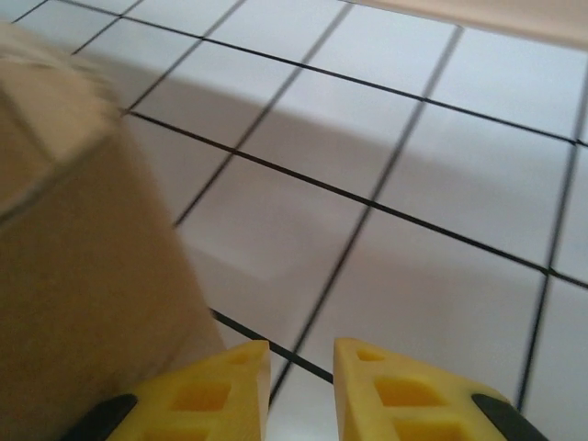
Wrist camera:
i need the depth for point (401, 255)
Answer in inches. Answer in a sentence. Point (401, 255) lies at roughly 7.9 in from the camera.
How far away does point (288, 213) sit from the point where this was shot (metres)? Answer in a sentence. In this image, the depth of point (288, 213) is roughly 0.220 m.
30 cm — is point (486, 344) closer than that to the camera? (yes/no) Yes.
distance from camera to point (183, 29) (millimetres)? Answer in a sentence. Point (183, 29) is at a depth of 330 mm.
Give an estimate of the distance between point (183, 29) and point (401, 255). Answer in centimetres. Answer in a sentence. The distance from point (183, 29) to point (401, 255) is 28.4 cm.
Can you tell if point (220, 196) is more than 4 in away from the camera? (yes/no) Yes.
